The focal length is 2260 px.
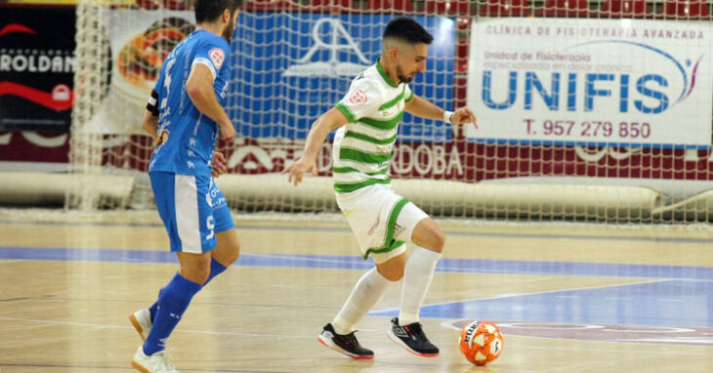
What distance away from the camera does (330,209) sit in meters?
32.5

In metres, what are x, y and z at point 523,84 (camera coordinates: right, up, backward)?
(2.31, 1.42, -31.34)

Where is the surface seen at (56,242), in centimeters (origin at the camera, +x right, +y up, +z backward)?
(-321, -60, -2411)

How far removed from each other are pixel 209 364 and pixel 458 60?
22123 millimetres

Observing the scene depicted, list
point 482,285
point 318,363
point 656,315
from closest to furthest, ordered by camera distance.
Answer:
point 318,363, point 656,315, point 482,285

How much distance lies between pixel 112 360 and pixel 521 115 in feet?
69.8

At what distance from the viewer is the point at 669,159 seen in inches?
1233

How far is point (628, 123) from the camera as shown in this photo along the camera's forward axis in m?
30.9

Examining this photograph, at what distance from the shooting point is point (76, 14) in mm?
32656

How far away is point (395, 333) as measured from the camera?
439 inches

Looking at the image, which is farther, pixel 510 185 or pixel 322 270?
pixel 510 185

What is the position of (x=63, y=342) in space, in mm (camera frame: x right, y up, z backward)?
(-1491, -794, -11508)

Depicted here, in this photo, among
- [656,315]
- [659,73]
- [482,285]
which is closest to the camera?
[656,315]

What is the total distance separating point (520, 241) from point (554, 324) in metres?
13.4

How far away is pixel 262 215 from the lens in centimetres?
3281

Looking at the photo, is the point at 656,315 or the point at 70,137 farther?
the point at 70,137

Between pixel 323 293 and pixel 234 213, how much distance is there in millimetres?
16201

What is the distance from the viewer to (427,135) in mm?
32187

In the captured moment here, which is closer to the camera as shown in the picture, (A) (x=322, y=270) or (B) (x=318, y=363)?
(B) (x=318, y=363)

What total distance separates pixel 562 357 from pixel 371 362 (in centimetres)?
91

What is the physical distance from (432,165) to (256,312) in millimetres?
18464

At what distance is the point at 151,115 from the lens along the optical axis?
10.4 m

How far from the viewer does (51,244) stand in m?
23.7
